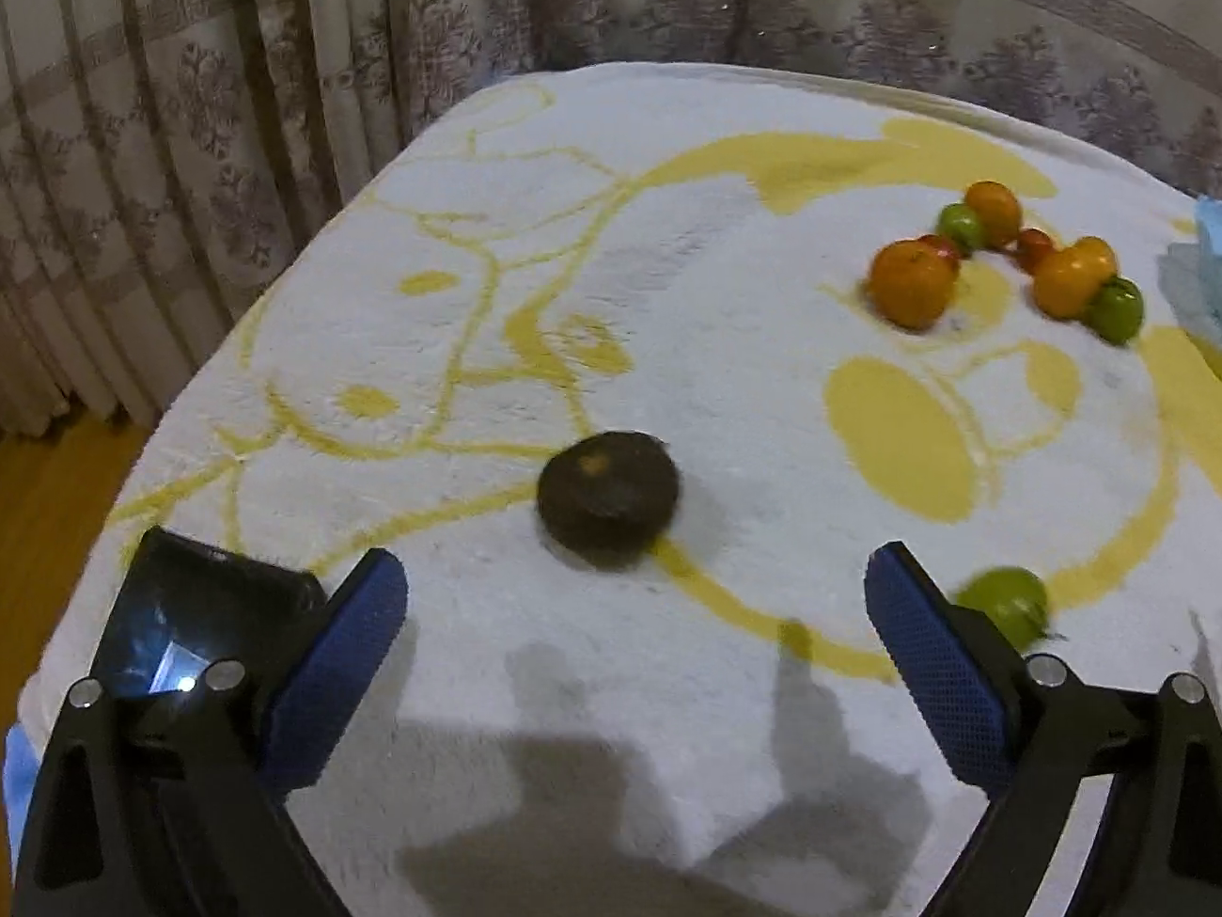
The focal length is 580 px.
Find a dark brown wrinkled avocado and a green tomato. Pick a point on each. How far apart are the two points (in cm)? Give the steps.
Dark brown wrinkled avocado: pixel (606, 494), depth ≈ 14.6 cm
Green tomato: pixel (1009, 595), depth ≈ 12.4 cm
Offset in the image plane ≈ 11.1 cm
Depth offset = 14.6 - 12.4 = 2.2 cm
Straight-line distance = √(offset in the image plane² + depth offset²) = √(11.1² + 2.2²) = 11.3 cm
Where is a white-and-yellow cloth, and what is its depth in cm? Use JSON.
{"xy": [680, 769], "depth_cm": 11.6}
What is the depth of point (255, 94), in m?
0.509
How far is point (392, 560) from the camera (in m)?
0.104
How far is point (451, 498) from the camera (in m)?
0.167
